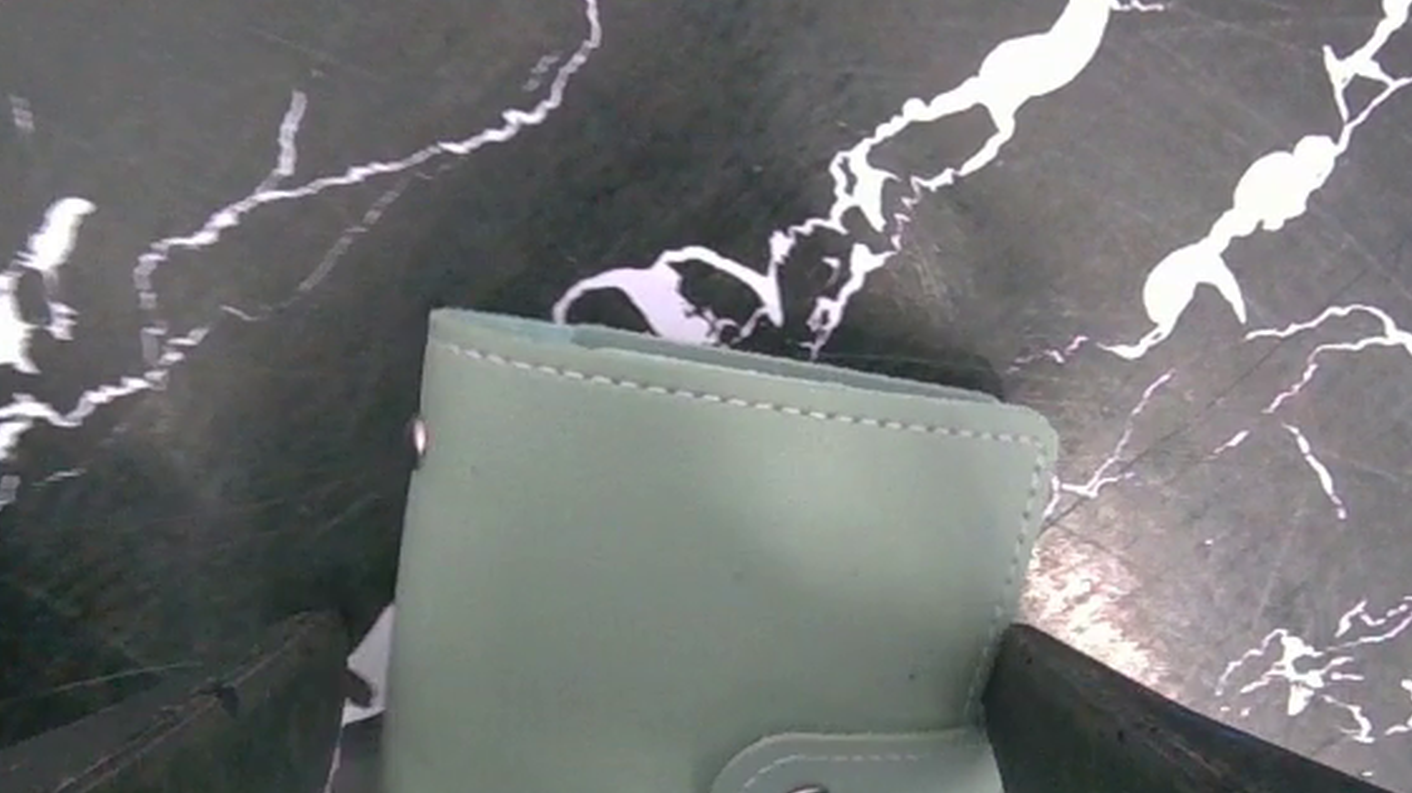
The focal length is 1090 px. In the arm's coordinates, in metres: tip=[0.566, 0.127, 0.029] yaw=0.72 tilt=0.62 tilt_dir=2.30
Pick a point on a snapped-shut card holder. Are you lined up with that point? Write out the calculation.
Snapped-shut card holder: at (700, 733)
Where the gripper would land if lowered straight down: (660, 645)
Error right in the picture ≈ 0.005 m
Error up in the picture ≈ -0.003 m
Picture right, in the arm's axes = (cos(yaw), sin(yaw)) = (cos(0.72), sin(0.72)) = (0.752, 0.659)
Picture up, in the arm's axes = (-sin(yaw), cos(yaw)) = (-0.659, 0.752)
Move = error right * picture right + error up * picture up = 0.005 * (0.752, 0.659) + (-0.003) * (-0.659, 0.752) = (0.006, 0.001) m
New position = tip + move = (0.566, 0.127) + (0.006, 0.001) = (0.572, 0.128) m
Length of the move = sqrt(0.006^2 + 0.001^2) = 0.006 m
Lined up (within 0.02 m)? 0.006 < 0.02, so yes
